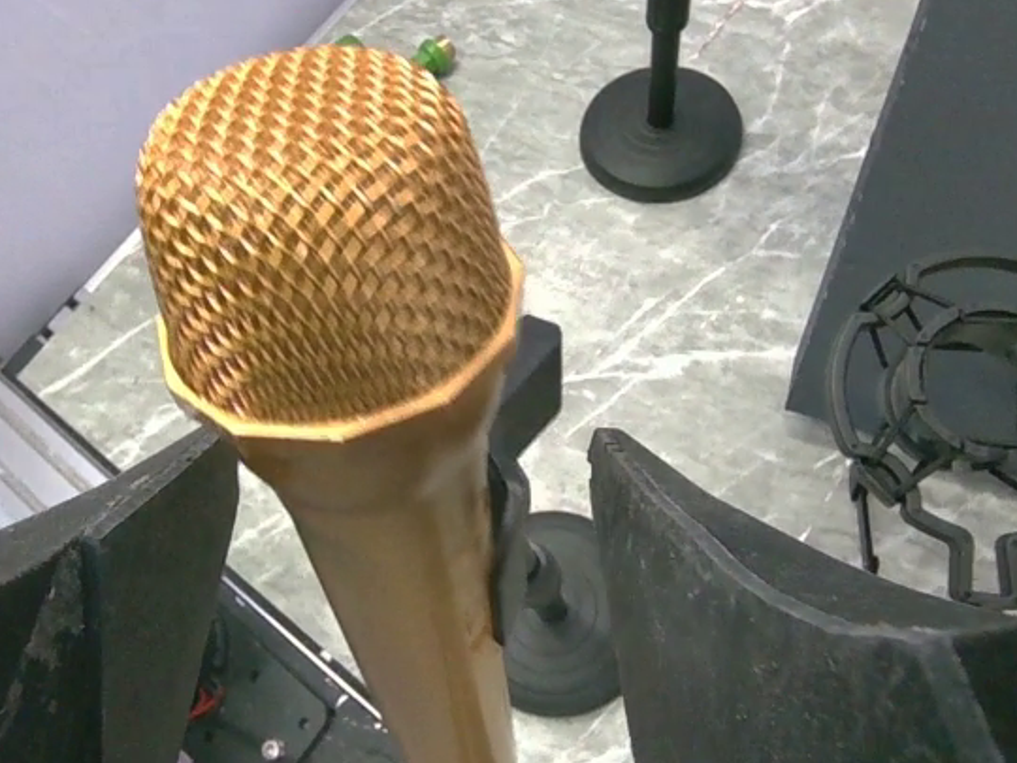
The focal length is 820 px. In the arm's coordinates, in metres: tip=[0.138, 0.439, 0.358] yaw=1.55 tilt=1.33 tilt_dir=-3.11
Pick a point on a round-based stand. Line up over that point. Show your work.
Round-based stand: pixel (562, 665)
Going straight down, the gripper lands at: (408, 443)
Gap right in the picture ≈ -0.007 m, ignoring height (the point only appears right of the landing spot because of the viewpoint)
Gap up in the picture ≈ -0.012 m
Picture right, in the arm's axes = (cos(yaw), sin(yaw)) = (cos(1.55), sin(1.55)) = (0.021, 1.000)
Picture up, in the arm's axes = (-sin(yaw), cos(yaw)) = (-1.000, 0.021)
Move = gap right × picture right + gap up × picture up = -0.007 × (0.021, 1.000) + (-0.012) × (-1.000, 0.021) = (0.012, -0.007) m
New position = tip + move = (0.138, 0.439) + (0.012, -0.007) = (0.150, 0.432) m
Length of the move = √(0.012² + (-0.007)²) = 0.014 m
Already lined up (within 0.02 m)? 0.014 < 0.02, so yes
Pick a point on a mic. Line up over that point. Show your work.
Mic: pixel (334, 264)
Going straight down, the gripper lands at: (408, 443)
Gap right in the picture ≈ 0.010 m, ignoring height (the point only appears left of the landing spot because of the viewpoint)
Gap up in the picture ≈ -0.002 m
Picture right, in the arm's axes = (cos(yaw), sin(yaw)) = (cos(1.55), sin(1.55)) = (0.021, 1.000)
Picture up, in the arm's axes = (-sin(yaw), cos(yaw)) = (-1.000, 0.021)
Move = gap right × picture right + gap up × picture up = 0.010 × (0.021, 1.000) + (-0.002) × (-1.000, 0.021) = (0.002, 0.010) m
New position = tip + move = (0.138, 0.439) + (0.002, 0.010) = (0.140, 0.449) m
Length of the move = √(0.002² + 0.010²) = 0.010 m
Already lined up (within 0.02 m)? 0.010 < 0.02, so yes
